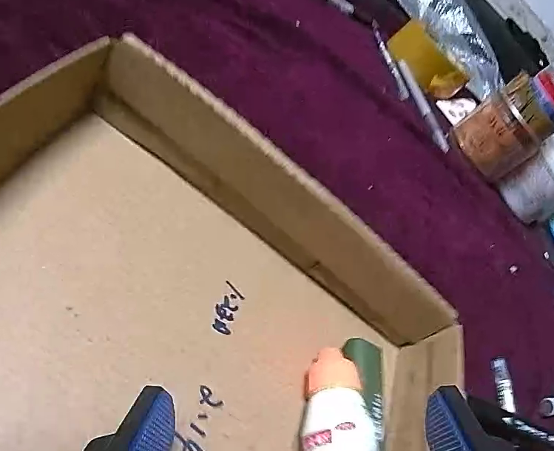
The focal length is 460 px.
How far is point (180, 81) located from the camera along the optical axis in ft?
0.55

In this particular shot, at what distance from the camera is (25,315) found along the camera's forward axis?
11.9 centimetres

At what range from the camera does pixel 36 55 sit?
0.17m

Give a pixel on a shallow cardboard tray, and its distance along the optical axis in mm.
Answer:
(271, 221), 192 mm

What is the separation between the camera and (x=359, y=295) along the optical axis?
20.4 centimetres

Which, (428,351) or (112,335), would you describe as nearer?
(112,335)

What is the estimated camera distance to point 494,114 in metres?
0.43

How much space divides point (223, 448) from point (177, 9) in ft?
0.83

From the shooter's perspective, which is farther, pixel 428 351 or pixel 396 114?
pixel 396 114

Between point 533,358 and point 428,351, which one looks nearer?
point 428,351

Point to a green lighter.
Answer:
[367, 370]

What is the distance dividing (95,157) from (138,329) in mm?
71

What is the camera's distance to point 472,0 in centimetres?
126.8

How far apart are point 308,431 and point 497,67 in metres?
1.37

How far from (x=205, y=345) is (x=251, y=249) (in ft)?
0.17

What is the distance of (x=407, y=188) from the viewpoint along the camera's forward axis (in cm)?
32.7

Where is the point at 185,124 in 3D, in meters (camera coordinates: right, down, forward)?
(-0.036, -0.040, 0.175)

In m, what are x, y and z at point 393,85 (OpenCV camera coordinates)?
(0.115, -0.142, 0.432)

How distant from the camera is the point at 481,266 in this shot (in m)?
0.34
